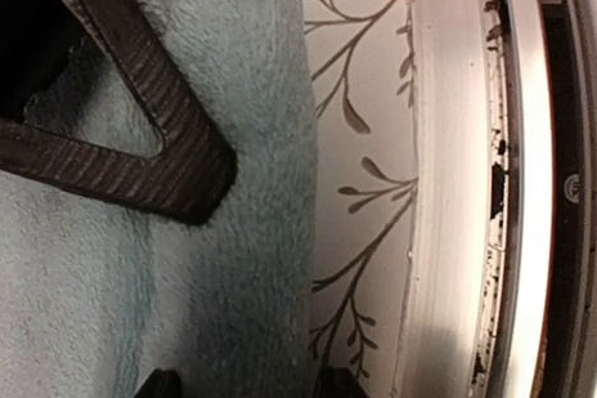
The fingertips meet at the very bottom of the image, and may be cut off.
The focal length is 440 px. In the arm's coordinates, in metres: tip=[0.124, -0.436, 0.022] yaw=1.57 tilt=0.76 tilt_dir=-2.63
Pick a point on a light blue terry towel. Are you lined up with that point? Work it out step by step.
Light blue terry towel: pixel (64, 294)
Going straight down, the gripper lands at: (252, 387)
Gap right in the picture ≈ -0.071 m
Gap up in the picture ≈ 0.017 m
Picture right, in the arm's axes = (cos(yaw), sin(yaw)) = (cos(1.57), sin(1.57)) = (0.001, 1.000)
Picture up, in the arm's axes = (-sin(yaw), cos(yaw)) = (-1.000, 0.001)
Move = gap right · picture right + gap up · picture up = -0.071 · (0.001, 1.000) + 0.017 · (-1.000, 0.001) = (-0.017, -0.071) m
Goal = tip + move = (0.124, -0.436) + (-0.017, -0.071) = (0.107, -0.507) m
Distance to move = √((-0.017)² + (-0.071)²) = 0.073 m
Lined up (within 0.02 m)? 0.073 ≥ 0.02, so no
